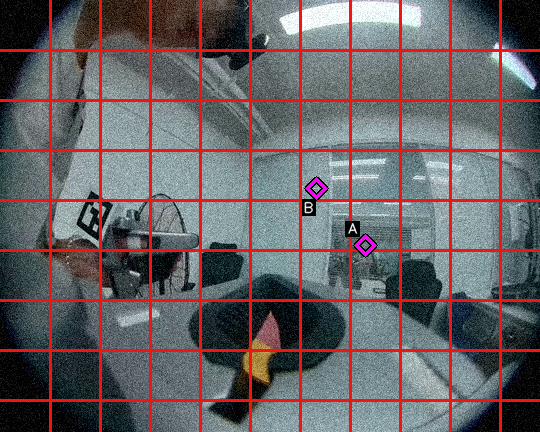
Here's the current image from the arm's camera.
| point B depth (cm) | 136 |
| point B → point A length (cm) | 78 |
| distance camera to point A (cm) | 103 |
